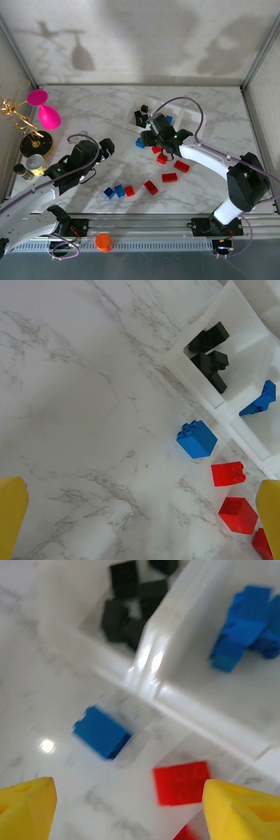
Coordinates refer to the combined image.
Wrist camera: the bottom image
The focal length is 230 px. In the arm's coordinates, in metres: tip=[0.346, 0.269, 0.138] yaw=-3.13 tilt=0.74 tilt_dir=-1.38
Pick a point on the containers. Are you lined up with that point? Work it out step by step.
Containers: pixel (151, 659)
Going straight down, the gripper lands at: (151, 780)
Offset right in the picture ≈ 0.007 m
Offset up in the picture ≈ 0.088 m
Picture right, in the arm's axes = (cos(yaw), sin(yaw)) = (cos(-3.13), sin(-3.13)) = (-1.000, -0.012)
Picture up, in the arm's axes = (-sin(yaw), cos(yaw)) = (0.012, -1.000)
Move = offset right × picture right + offset up × picture up = 0.007 × (-1.000, -0.012) + 0.088 × (0.012, -1.000) = (-0.006, -0.088) m
Target = tip + move = (0.346, 0.269) + (-0.006, -0.088) = (0.340, 0.181) m
Length of the move = √((-0.006)² + (-0.088)²) = 0.088 m
Lined up (within 0.02 m)? 0.088 ≥ 0.02, so no
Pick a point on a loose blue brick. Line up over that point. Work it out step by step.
Loose blue brick: pixel (101, 732)
Going straight down, the gripper lands at: (151, 780)
Offset right in the picture ≈ -0.040 m
Offset up in the picture ≈ 0.039 m
Picture right, in the arm's axes = (cos(yaw), sin(yaw)) = (cos(-3.13), sin(-3.13)) = (-1.000, -0.012)
Picture up, in the arm's axes = (-sin(yaw), cos(yaw)) = (0.012, -1.000)
Move = offset right × picture right + offset up × picture up = -0.040 × (-1.000, -0.012) + 0.039 × (0.012, -1.000) = (0.040, -0.039) m
Target = tip + move = (0.346, 0.269) + (0.040, -0.039) = (0.386, 0.230) m
Length of the move = √(0.040² + (-0.039)²) = 0.056 m
Lined up before the move (within 0.02 m)? 0.056 ≥ 0.02, so no
